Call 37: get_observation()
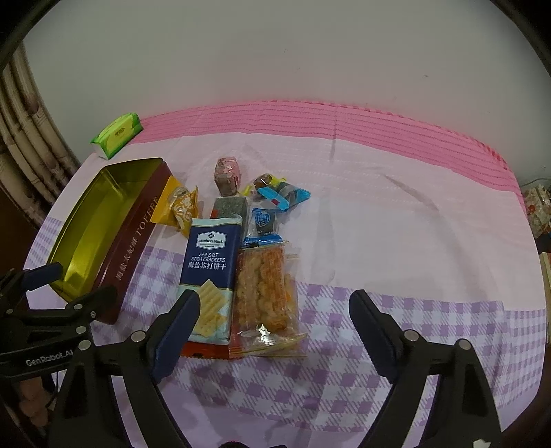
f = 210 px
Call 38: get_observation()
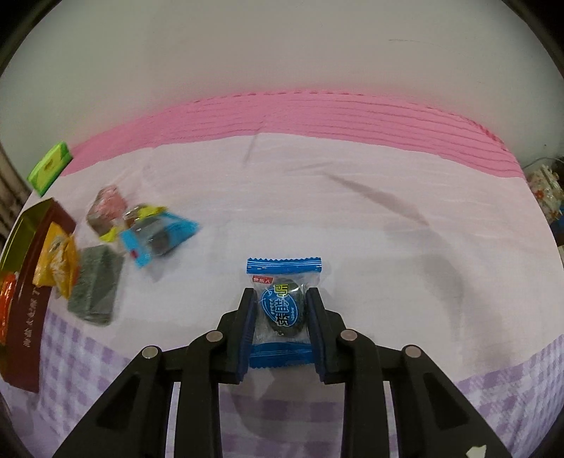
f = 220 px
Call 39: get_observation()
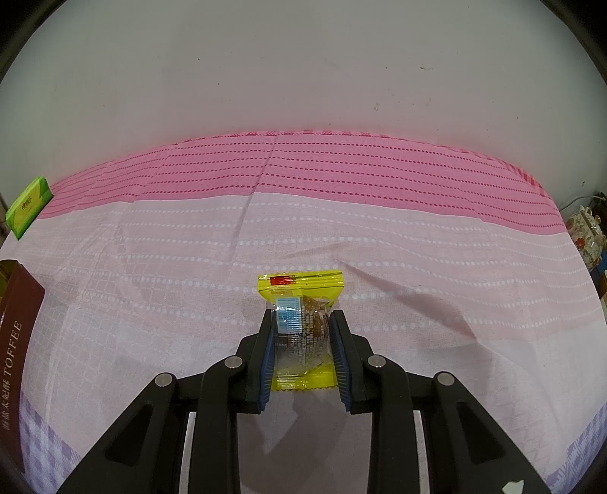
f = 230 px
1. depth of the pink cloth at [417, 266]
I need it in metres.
0.148 meters
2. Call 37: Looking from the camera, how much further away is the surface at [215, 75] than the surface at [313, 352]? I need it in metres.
0.218 meters
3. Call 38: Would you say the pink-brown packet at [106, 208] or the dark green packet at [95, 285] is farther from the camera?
the pink-brown packet
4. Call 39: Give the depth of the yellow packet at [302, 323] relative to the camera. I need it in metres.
0.103 meters
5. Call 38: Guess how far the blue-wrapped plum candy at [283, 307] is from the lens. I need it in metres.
0.103 meters
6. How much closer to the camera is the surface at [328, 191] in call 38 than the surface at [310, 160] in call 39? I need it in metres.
0.061 meters
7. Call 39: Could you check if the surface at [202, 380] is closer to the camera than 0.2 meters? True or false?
true
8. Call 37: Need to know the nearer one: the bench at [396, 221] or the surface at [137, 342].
the surface at [137, 342]
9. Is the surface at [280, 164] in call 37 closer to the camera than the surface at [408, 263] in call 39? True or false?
false
